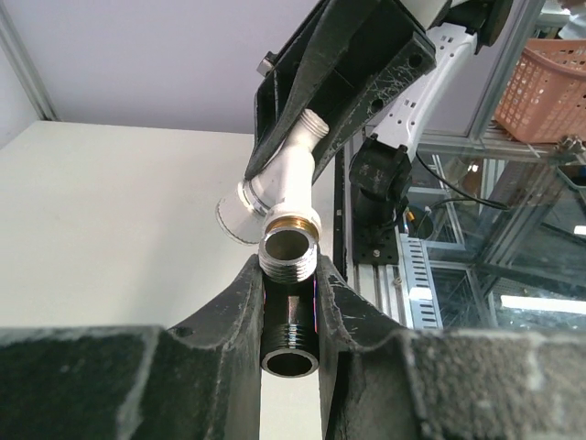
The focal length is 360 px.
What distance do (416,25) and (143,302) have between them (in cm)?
46.2

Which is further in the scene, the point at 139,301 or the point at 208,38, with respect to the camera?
the point at 208,38

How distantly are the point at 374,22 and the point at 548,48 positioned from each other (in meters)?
0.814

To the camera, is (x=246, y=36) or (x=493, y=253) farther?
(x=246, y=36)

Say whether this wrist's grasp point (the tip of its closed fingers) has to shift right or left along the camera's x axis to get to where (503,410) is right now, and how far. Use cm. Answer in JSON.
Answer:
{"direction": "right", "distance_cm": 2.0}

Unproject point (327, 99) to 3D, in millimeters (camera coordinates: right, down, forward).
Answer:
(19, -75, 219)

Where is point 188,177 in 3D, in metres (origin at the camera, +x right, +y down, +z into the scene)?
(-0.208, -0.084, 0.689)

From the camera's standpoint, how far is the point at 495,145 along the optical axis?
0.793 metres

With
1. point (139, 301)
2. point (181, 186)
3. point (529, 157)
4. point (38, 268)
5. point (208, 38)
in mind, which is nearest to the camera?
point (139, 301)

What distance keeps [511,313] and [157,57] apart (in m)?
0.810

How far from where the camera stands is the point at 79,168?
70.4 cm

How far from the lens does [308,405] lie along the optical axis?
15.83 inches

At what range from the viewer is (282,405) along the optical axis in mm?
401

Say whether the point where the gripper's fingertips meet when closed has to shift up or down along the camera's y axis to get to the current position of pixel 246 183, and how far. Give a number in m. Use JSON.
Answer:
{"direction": "up", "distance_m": 0.040}

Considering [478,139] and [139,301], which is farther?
[478,139]

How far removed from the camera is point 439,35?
494 mm

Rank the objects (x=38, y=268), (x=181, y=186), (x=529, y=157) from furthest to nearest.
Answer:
(x=529, y=157) > (x=181, y=186) > (x=38, y=268)

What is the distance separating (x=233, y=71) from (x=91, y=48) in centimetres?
31.0

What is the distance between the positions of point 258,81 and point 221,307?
0.762 meters

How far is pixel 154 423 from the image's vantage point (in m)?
0.037

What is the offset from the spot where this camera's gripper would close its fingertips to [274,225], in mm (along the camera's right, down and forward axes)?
(-7, -16, 0)

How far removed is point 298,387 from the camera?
1.367 ft

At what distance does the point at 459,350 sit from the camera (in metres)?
0.033

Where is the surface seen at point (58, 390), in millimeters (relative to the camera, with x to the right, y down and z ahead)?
(-21, 15, 31)

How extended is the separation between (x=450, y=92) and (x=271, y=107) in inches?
25.66

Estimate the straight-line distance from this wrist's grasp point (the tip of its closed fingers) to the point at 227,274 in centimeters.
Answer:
39.7

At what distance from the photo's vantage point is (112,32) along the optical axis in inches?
28.72
